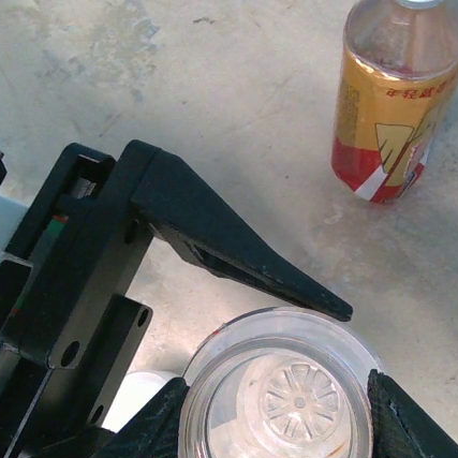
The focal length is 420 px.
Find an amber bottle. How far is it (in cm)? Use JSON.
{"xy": [403, 97], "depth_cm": 21.1}
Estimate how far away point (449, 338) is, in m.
0.293
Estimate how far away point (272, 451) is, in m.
0.102
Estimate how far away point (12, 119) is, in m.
0.406
